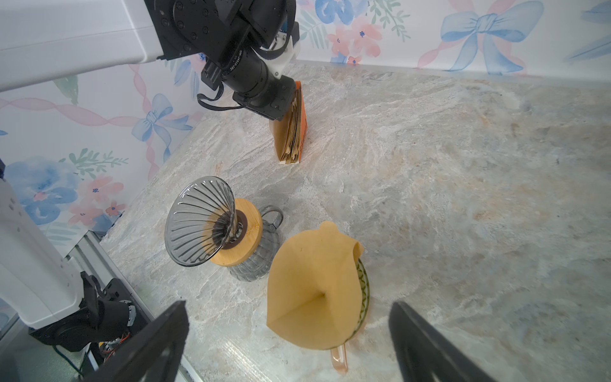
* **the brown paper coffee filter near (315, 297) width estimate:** 9 centimeters
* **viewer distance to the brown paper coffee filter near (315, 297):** 25 centimeters
